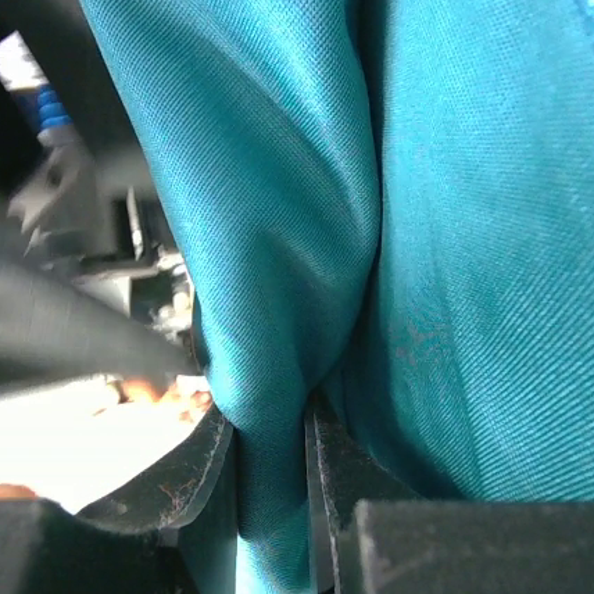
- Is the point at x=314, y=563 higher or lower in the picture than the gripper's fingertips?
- lower
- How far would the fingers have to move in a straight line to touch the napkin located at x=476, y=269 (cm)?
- ~7.5 centimeters
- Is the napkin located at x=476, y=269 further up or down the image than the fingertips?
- up
